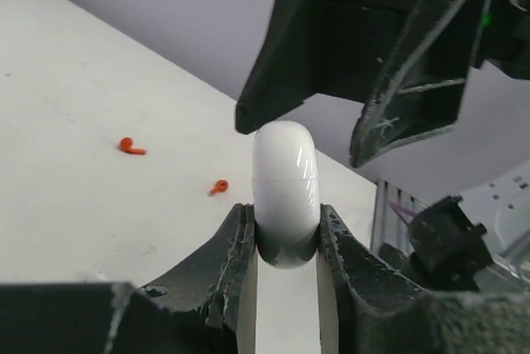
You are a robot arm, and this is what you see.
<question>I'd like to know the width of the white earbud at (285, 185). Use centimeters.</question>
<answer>1.9 cm.</answer>
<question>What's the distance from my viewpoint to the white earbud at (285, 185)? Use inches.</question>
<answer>4.7 in.</answer>
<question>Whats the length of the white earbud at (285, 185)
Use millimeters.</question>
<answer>46 mm.</answer>
